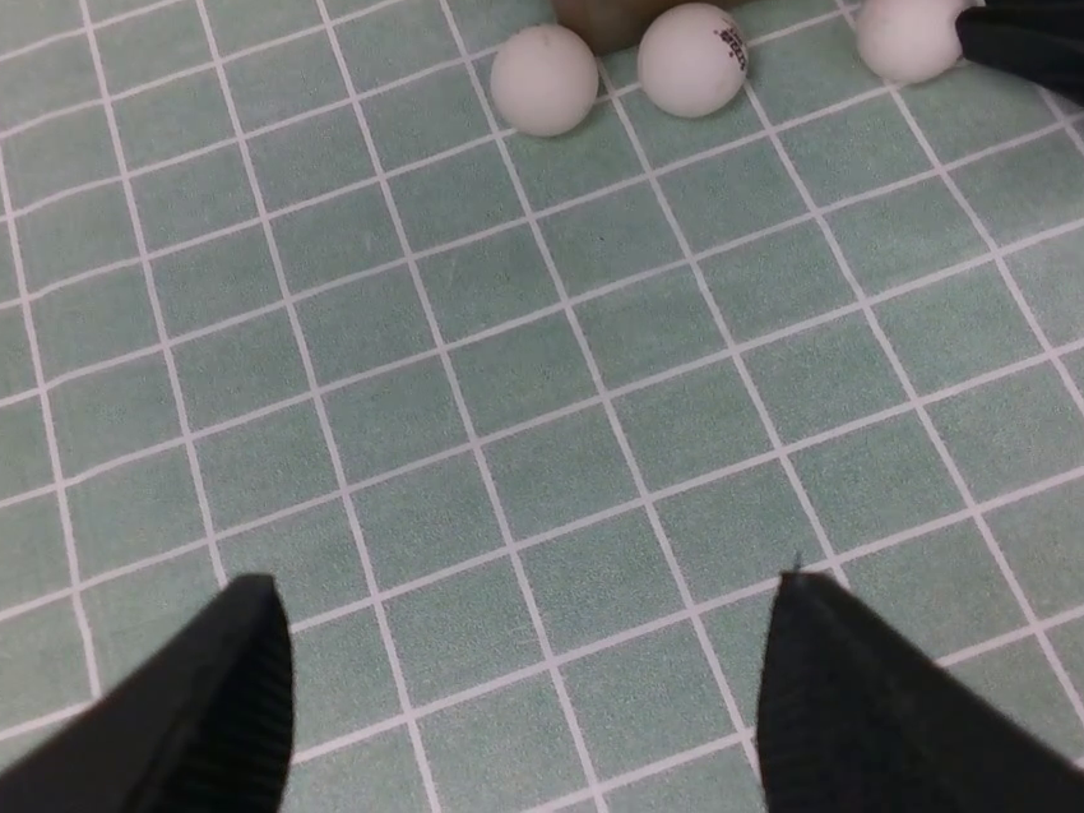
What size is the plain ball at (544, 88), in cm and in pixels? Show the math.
Physical size ≈ 3.9 cm
Endpoints: (544, 24), (544, 135)
Size in pixels = 135 - 24 = 111 px
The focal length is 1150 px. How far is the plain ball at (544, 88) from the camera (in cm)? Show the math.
Depth = focal length * physical size / size in pixels = 1150 * 3.9 / 111 = 40.4 cm
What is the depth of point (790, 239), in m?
0.409
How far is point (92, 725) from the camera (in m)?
0.085
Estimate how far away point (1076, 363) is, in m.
0.380
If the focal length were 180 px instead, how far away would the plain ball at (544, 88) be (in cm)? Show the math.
Depth = focal length * physical size / size in pixels = 180 * 3.9 / 111 = 6.3 cm
